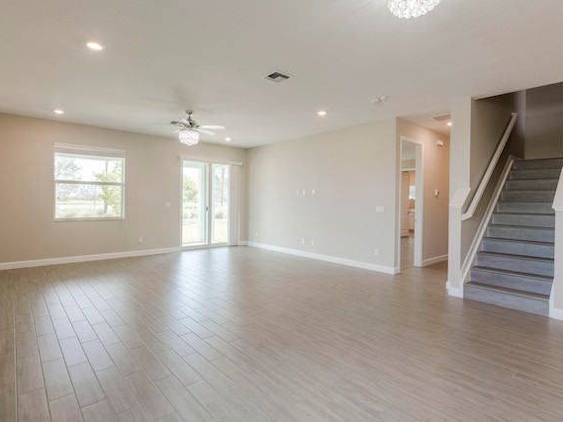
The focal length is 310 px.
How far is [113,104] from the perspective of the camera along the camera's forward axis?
4690 millimetres

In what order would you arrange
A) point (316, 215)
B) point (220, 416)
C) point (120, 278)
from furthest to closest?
1. point (316, 215)
2. point (120, 278)
3. point (220, 416)

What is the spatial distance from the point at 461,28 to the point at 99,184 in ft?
21.5

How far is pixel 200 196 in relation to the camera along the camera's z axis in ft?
26.3

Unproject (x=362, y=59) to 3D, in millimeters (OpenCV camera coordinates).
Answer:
(841, -1572, 3199)

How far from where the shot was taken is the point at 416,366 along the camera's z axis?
242cm

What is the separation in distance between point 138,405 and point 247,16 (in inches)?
114

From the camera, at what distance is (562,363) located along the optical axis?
2535 millimetres

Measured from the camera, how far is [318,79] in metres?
3.71

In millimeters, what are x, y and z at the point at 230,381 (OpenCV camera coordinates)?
(-367, 1216, 2158)

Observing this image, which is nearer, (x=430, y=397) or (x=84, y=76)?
(x=430, y=397)

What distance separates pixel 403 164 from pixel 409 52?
7.66 meters

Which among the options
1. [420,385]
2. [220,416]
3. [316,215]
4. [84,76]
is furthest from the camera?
[316,215]

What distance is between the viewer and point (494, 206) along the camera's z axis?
5000 mm

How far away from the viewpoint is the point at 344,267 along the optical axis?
19.5 feet

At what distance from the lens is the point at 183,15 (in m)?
2.42

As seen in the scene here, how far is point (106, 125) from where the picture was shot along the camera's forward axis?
19.9 ft

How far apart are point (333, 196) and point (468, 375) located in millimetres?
4393

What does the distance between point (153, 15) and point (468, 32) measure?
264 cm

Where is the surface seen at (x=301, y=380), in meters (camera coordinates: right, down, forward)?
(0.14, 1.22, 2.19)

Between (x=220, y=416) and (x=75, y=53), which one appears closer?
(x=220, y=416)

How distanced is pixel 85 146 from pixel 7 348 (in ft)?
15.1

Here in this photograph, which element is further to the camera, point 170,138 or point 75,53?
point 170,138
